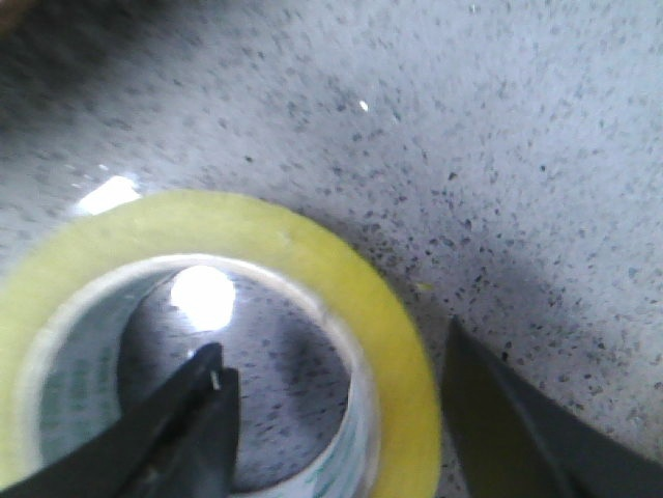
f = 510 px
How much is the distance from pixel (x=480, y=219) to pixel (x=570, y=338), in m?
0.049 meters
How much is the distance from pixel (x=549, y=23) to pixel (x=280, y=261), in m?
0.122 meters
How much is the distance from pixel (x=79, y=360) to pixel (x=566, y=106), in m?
0.163 meters
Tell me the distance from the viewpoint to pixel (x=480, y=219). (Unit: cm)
16.7 centimeters
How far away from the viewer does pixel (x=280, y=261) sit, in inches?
4.6 inches
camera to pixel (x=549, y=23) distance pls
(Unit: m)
0.166 meters
